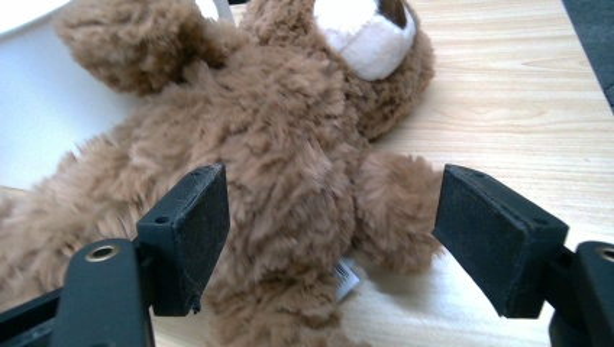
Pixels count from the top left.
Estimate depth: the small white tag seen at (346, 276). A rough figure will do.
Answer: 18 cm
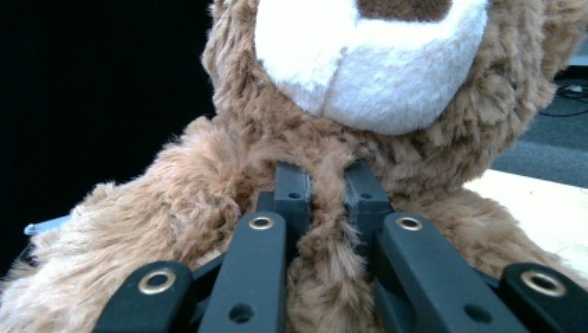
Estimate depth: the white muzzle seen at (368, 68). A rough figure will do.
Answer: 8 cm
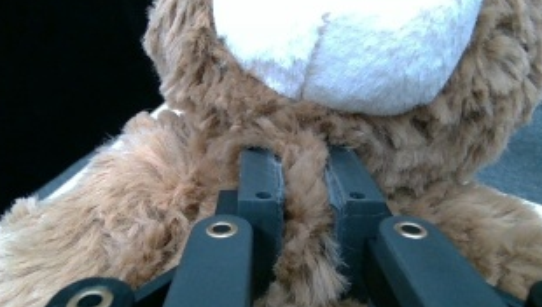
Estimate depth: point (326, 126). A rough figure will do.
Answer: 10 cm
